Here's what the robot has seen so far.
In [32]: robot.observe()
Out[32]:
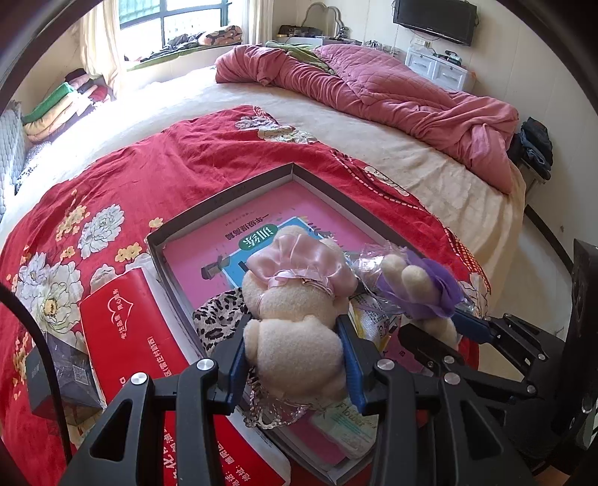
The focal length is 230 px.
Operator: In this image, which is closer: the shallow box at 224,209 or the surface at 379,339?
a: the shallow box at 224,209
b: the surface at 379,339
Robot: b
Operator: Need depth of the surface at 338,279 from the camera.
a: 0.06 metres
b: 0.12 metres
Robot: b
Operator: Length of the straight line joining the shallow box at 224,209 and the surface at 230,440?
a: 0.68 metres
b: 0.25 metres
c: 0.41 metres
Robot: b
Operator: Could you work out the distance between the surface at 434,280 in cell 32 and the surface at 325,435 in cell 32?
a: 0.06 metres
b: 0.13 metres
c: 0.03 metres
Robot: b
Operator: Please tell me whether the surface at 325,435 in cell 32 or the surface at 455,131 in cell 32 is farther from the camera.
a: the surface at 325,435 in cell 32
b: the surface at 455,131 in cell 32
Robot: b
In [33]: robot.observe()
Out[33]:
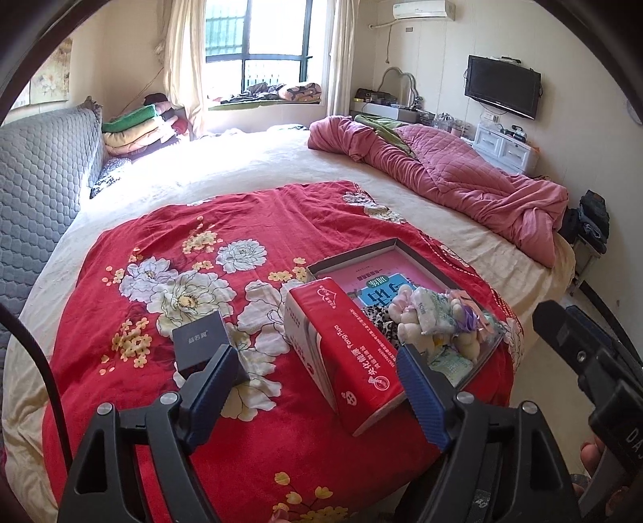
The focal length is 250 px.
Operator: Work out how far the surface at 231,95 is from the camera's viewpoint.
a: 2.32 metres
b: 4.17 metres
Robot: a
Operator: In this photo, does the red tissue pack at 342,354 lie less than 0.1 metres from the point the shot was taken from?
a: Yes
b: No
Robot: b
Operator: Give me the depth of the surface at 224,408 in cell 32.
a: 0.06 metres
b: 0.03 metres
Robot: a
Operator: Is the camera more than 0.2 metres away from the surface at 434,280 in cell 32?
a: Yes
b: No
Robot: b
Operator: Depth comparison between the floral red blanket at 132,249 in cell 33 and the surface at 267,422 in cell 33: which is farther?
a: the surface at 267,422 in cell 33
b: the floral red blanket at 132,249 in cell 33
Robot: b
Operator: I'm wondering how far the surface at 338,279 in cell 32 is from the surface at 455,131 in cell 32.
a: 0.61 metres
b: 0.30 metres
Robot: a
